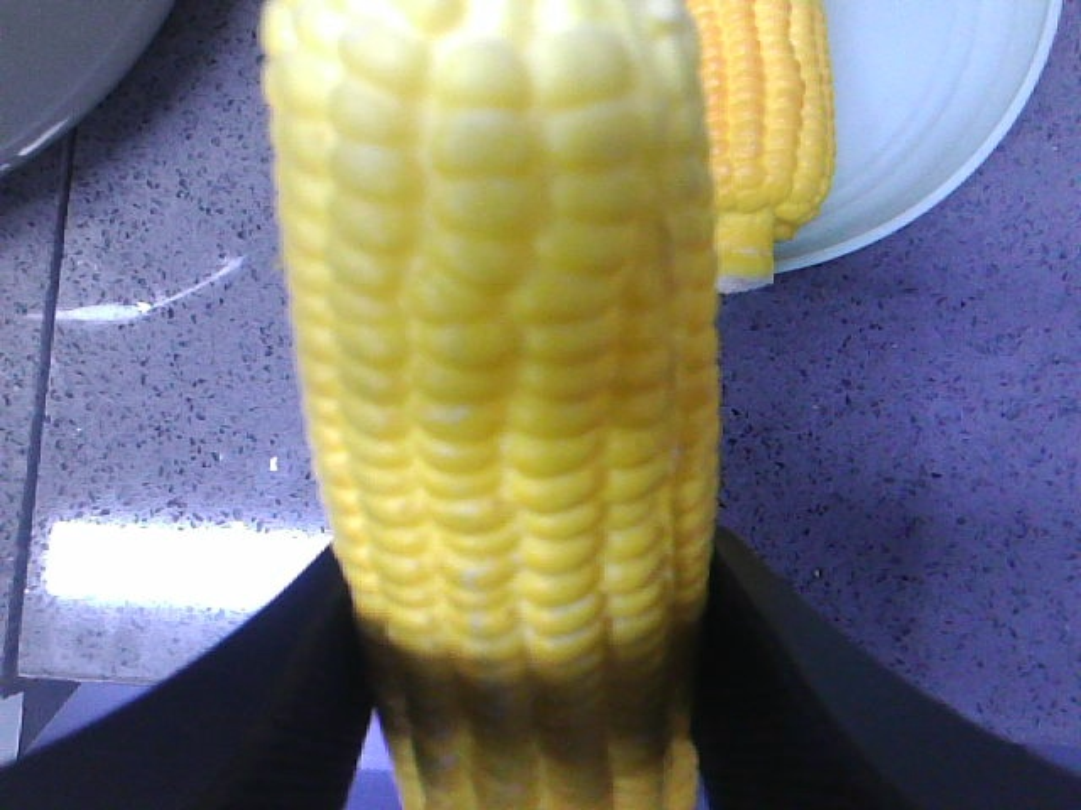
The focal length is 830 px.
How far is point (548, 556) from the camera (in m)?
0.083
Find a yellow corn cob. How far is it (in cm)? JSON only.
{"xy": [494, 164], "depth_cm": 6.6}
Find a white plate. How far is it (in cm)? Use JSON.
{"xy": [936, 76], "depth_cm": 24.4}
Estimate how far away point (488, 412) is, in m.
0.076
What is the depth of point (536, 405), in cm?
7.6
